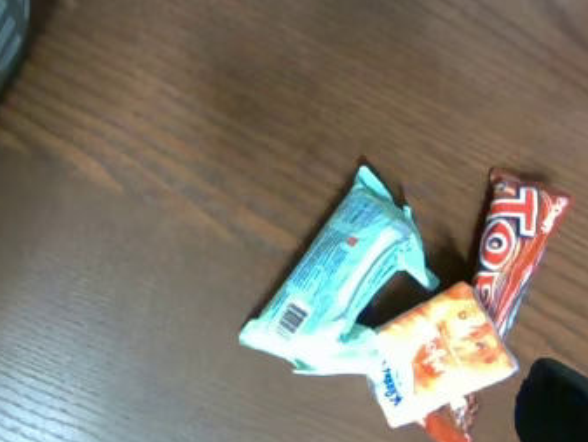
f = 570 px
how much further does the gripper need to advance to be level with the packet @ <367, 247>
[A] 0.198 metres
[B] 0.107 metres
[A]

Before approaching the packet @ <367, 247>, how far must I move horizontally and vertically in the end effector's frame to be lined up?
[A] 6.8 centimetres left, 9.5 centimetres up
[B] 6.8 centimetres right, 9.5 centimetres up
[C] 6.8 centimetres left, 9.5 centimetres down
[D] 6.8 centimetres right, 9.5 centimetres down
[D]

